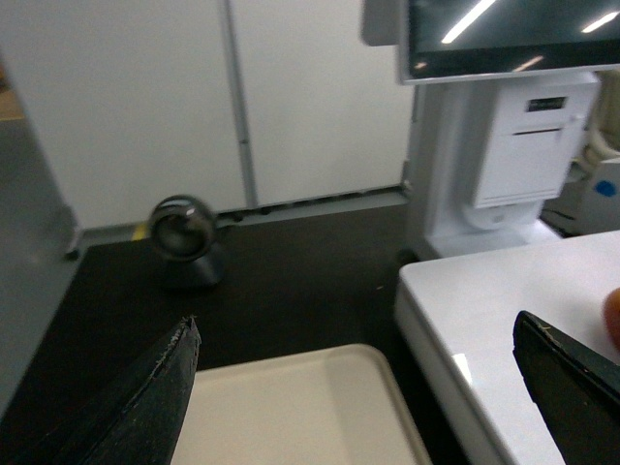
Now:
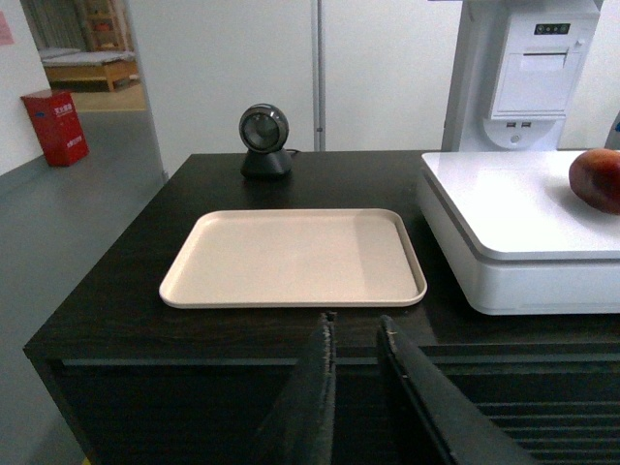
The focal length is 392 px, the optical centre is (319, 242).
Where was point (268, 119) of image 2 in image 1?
[188, 221]
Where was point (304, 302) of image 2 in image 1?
out of view
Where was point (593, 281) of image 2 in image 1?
out of view
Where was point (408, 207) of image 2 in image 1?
[384, 326]
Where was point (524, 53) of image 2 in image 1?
[513, 133]
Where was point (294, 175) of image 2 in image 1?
[230, 275]
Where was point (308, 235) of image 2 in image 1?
[269, 411]
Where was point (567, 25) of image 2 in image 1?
[561, 99]
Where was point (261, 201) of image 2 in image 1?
hidden
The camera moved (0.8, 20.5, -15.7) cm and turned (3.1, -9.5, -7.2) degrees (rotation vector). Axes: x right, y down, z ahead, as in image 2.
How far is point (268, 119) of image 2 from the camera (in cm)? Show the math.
In image 1: (188, 221)
Lens distortion: small
Corrected for the turn = (188, 221) rotated by (-3.1, 9.5, 7.2) degrees = (259, 231)
Shift in y = 231 - 119 = 112 px
Pixels from centre = 231 - 242 = -11 px
Depth = (focal length · move down - pixels from centre · move ahead) / shift = (392 · 20.5 - (-11) · (-15.7)) / 112 = (8036 - 172.7) / 112 = 7863.3 / 112 = 70.2 cm
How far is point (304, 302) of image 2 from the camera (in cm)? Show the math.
In image 1: out of view, so can't triangulate
Depth ≈ 42.6 cm
